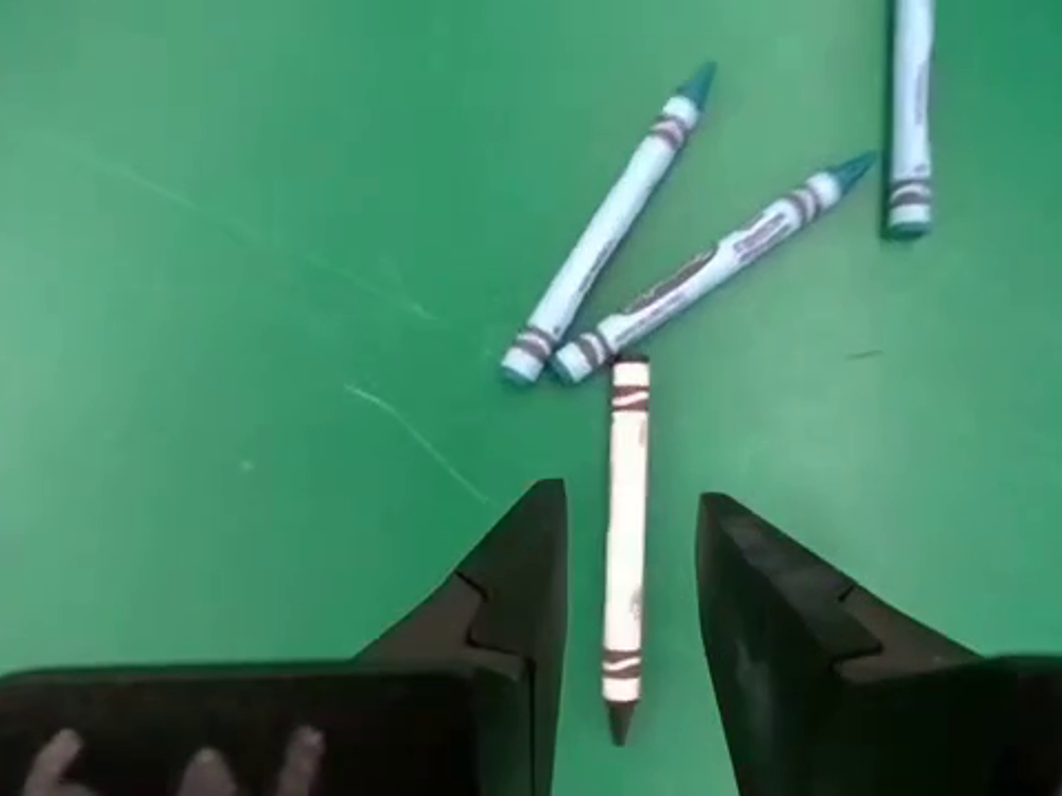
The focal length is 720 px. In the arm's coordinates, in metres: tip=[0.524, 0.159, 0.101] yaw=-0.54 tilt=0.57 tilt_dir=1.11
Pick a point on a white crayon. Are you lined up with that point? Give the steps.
White crayon: pixel (624, 522)
Where the gripper would land: (619, 533)
Error right in the image ≈ 0.001 m
Error up in the image ≈ 0.002 m
Image right, in the arm's axes = (cos(yaw), sin(yaw)) = (cos(-0.54), sin(-0.54)) = (0.858, -0.514)
Image up, in the arm's axes = (-sin(yaw), cos(yaw)) = (0.514, 0.858)
Move = error right * image right + error up * image up = 0.001 * (0.858, -0.514) + 0.002 * (0.514, 0.858) = (0.002, 0.001) m
Target = tip + move = (0.524, 0.159) + (0.002, 0.001) = (0.526, 0.160) m
Distance to move = sqrt(0.002^2 + 0.001^2) = 0.002 m
Lined up (within 0.02 m)? 0.002 < 0.02, so yes
